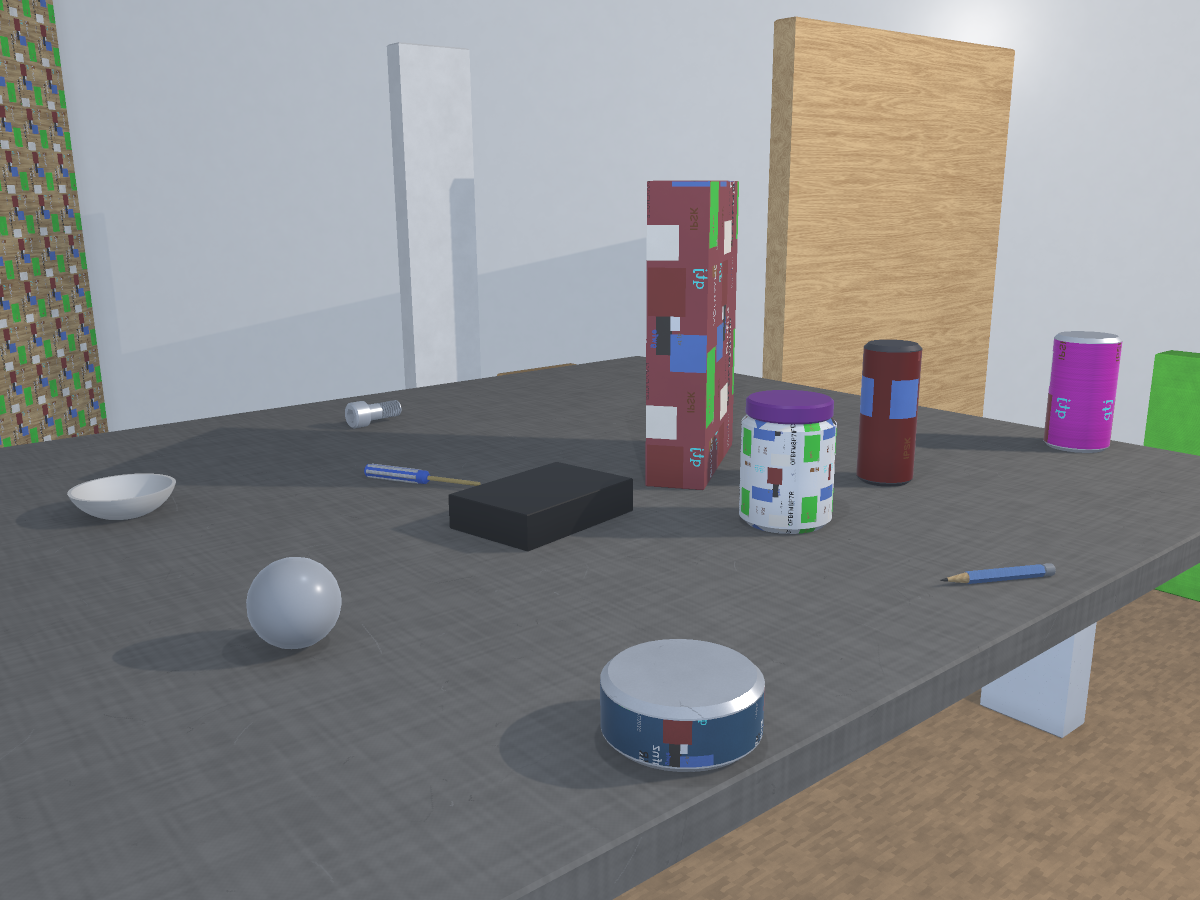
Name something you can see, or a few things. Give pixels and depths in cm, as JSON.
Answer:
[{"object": "ball", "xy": [293, 603], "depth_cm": 61.0}, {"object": "jar", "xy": [787, 461], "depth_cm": 82.3}]

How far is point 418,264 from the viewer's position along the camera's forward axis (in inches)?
104.97

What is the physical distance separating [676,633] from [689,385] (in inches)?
13.33

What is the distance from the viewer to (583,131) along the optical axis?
4038 mm

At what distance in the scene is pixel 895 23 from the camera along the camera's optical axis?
12.599 feet

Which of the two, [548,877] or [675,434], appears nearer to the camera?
[548,877]

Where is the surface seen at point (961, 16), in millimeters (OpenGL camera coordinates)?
(1346, 1614, -3814)

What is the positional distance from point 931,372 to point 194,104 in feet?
10.476

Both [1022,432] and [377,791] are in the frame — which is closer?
[377,791]

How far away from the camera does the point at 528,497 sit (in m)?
0.843

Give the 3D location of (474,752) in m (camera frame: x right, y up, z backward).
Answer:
(-0.064, -0.154, -0.521)

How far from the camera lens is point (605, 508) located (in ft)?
2.866

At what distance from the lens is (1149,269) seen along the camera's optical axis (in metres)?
3.976

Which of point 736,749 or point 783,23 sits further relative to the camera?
point 783,23

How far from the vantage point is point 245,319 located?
4.354 metres

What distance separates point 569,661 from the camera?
620 millimetres

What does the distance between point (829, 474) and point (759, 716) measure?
0.361 meters

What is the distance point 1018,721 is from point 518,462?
5.729 feet
